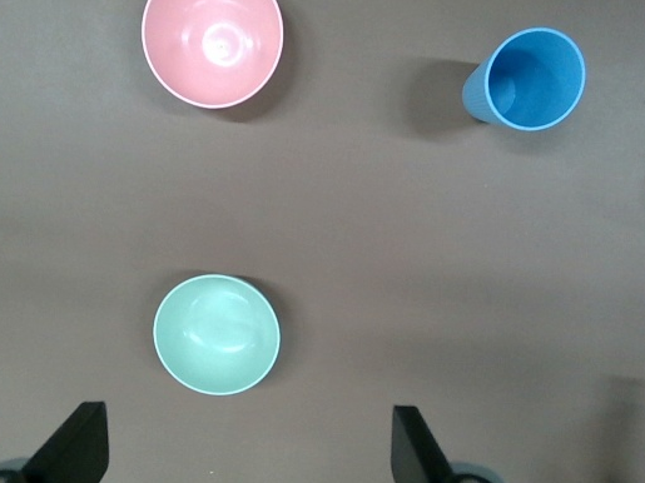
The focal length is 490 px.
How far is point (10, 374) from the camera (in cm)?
59.4
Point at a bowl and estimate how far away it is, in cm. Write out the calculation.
Location: (212, 25)
Endpoints: (143, 33), (282, 33)
Size in pixels = 282 - 143 = 139 px
Real size ≈ 13.5 cm
Depth = focal length * real size / size in pixels = 490 * 13.5 / 139 = 47.6 cm
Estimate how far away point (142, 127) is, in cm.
53.2
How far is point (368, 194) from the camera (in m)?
0.533
